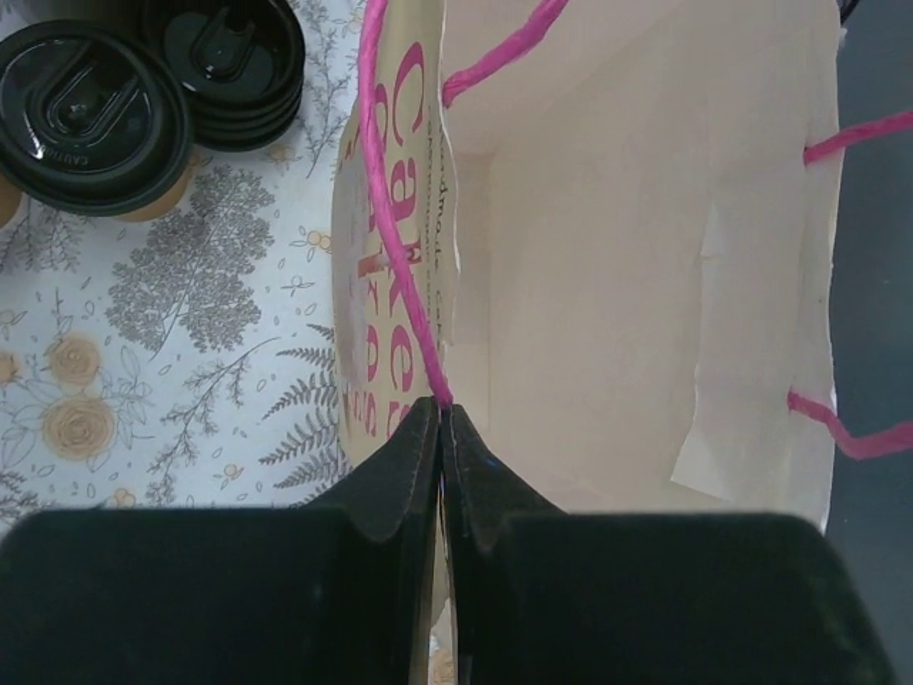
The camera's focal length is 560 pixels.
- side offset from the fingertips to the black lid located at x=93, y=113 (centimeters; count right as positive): -15.8
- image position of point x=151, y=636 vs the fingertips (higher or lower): lower
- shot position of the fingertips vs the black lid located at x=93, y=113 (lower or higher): lower
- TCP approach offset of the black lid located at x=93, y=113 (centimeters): 15.7
